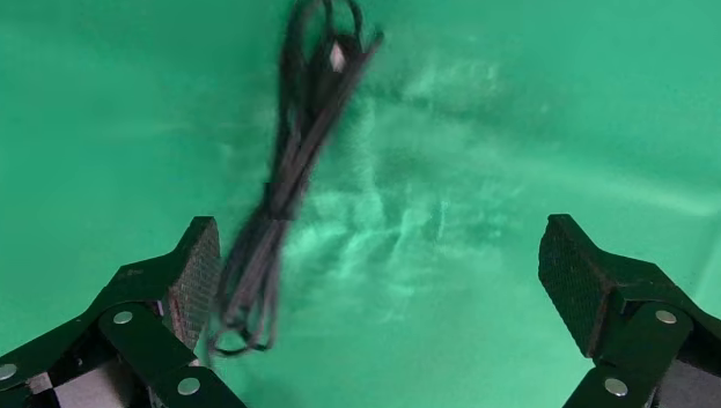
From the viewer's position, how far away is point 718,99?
228 millimetres

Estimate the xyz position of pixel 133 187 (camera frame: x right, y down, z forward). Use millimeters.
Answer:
(-86, -6, 189)

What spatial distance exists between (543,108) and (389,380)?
139 millimetres

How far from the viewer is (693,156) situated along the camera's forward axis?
0.767 ft

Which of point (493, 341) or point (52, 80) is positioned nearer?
point (52, 80)

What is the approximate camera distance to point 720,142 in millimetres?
235

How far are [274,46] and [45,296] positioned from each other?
0.132m

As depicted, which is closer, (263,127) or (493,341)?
(263,127)

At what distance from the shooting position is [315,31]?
18.6 cm

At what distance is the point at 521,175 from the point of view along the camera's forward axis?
0.718 feet

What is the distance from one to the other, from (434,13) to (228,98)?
8.5cm

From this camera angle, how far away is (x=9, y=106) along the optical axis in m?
0.173

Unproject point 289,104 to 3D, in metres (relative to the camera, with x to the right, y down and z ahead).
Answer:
(-0.027, -0.038, 0.190)

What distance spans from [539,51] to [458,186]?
0.063 m

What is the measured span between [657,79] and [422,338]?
15.3 centimetres

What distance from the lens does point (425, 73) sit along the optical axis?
7.82 inches

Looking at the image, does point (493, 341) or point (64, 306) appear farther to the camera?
point (493, 341)

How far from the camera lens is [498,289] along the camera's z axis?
0.761 feet

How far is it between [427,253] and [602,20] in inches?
4.72

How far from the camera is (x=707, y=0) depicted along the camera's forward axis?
214mm

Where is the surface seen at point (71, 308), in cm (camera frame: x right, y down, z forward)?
(-11.5, 4.1, 19.7)
